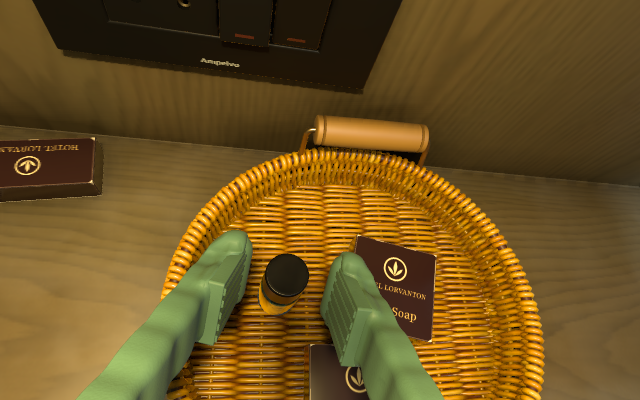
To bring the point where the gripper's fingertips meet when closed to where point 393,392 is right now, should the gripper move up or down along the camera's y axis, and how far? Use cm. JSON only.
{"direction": "down", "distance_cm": 2.1}

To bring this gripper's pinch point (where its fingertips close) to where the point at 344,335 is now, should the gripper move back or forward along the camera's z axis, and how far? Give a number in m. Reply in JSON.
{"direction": "back", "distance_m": 0.031}

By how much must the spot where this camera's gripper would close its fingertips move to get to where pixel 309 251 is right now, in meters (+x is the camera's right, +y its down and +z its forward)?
(0.008, 0.000, 0.078)

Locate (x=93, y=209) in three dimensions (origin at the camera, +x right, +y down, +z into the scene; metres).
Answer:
(-0.139, 0.006, 0.238)

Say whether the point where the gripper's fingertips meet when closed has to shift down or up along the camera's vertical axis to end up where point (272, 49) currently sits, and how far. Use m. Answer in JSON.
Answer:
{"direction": "up", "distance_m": 0.104}

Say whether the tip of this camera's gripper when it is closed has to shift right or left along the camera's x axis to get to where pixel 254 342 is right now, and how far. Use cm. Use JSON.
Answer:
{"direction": "left", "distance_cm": 2.2}

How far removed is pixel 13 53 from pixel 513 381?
31.7cm

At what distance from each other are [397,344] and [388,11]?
5.31 inches

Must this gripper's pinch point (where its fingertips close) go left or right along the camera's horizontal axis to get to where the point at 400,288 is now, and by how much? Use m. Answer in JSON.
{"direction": "right", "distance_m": 0.062}

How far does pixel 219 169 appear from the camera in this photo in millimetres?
266

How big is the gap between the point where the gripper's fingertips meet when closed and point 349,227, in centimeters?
9.6

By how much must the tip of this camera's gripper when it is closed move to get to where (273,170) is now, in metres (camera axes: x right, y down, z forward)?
(-0.013, -0.051, 0.056)

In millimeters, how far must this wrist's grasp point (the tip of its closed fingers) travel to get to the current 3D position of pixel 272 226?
80

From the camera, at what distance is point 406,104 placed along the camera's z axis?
23.5 cm

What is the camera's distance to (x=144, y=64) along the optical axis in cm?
20.3

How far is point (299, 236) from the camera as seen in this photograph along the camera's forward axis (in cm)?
25.0

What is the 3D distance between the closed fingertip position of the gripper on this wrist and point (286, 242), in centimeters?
7.5

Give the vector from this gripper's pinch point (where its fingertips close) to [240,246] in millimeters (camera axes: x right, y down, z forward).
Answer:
(-17, -15, -18)

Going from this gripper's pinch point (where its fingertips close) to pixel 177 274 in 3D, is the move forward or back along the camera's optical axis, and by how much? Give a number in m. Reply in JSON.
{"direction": "forward", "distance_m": 0.020}

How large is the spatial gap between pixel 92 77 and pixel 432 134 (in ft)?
0.682
